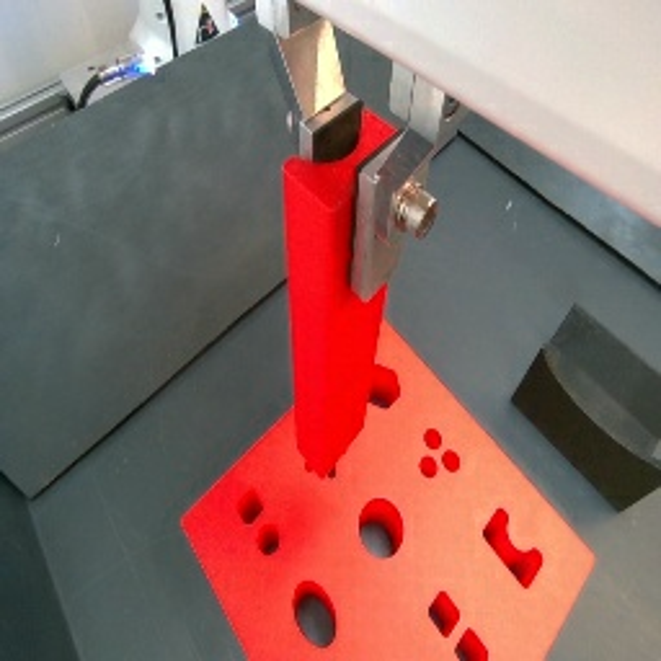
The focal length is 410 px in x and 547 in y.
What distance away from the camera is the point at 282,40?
0.351 ft

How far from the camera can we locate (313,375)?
0.588 feet

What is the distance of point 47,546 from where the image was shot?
354 millimetres

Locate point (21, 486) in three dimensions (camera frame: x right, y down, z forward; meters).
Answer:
(-0.271, 0.104, 0.360)

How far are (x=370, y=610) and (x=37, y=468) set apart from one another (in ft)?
1.012

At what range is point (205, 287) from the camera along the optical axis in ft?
1.387

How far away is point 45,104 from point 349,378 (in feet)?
2.356

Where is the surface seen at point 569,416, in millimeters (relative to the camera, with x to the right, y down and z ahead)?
(224, 57, 365)

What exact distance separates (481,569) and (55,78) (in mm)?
820

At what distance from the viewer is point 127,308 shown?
37.9 centimetres

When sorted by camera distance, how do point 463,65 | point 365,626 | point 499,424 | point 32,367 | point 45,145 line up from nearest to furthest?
1. point 463,65
2. point 365,626
3. point 45,145
4. point 32,367
5. point 499,424

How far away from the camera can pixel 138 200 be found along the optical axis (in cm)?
36.4

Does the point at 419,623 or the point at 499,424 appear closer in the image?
the point at 419,623

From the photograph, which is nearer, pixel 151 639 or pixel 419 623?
pixel 419 623

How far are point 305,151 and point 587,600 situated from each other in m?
0.374

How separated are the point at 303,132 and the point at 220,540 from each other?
259mm

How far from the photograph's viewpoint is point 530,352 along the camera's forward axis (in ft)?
1.450

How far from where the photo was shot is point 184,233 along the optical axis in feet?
1.304

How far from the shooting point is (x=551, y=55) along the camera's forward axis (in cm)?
5.8

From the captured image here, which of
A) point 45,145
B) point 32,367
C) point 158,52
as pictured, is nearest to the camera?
point 45,145

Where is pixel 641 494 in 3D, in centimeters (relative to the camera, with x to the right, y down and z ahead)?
(27.0, 10.2, 33.9)

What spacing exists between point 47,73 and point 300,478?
27.15 inches
